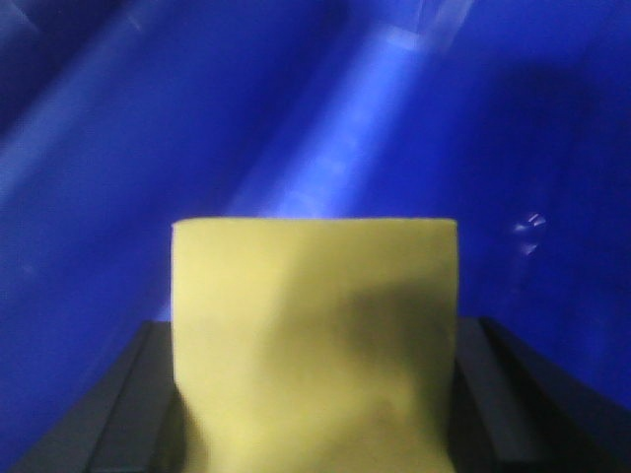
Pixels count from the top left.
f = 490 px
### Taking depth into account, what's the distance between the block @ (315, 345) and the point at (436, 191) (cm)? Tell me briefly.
Somewhere around 29.8 centimeters.

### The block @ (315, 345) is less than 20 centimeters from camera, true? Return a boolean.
True

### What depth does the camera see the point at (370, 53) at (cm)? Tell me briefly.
Depth: 43.7 centimeters.

